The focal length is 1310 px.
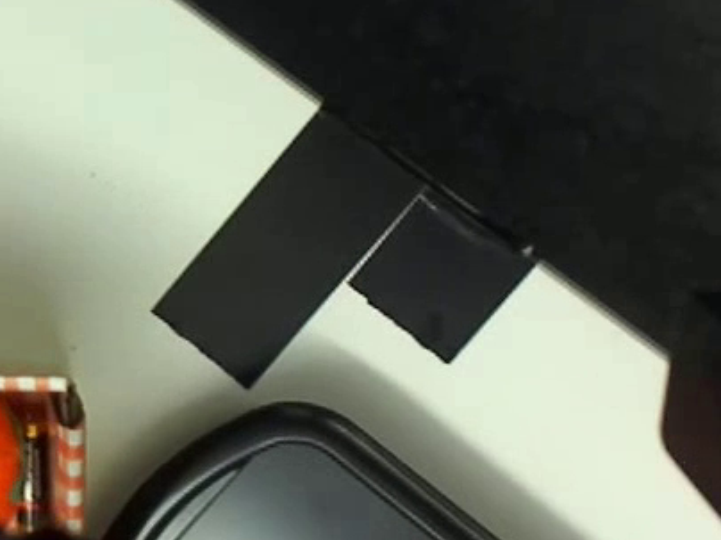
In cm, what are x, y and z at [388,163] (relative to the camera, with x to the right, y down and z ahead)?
(0.9, -4.2, 51.8)

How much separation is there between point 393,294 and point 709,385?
36.6 centimetres

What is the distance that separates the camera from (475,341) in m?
0.534

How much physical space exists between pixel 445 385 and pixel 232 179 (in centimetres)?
11.6

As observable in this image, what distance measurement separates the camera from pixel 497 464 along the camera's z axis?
1.787 ft

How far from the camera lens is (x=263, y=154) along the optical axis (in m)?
0.518

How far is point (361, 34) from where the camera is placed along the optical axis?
1.321 metres

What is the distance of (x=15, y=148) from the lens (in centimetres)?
51.6

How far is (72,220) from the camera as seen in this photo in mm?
523

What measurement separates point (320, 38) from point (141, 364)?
32.78 inches

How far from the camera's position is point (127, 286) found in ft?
1.735

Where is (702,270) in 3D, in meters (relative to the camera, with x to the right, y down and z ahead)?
(0.321, -0.004, 1.387)

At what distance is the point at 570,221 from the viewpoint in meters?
1.373

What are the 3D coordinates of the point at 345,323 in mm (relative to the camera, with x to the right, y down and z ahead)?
(-7, 21, 532)

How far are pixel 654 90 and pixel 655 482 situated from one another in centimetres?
84.8

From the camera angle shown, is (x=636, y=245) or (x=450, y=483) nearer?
(x=450, y=483)

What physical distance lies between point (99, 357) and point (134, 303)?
0.028 metres

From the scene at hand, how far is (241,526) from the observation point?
526mm

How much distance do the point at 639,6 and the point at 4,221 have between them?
92.1 cm
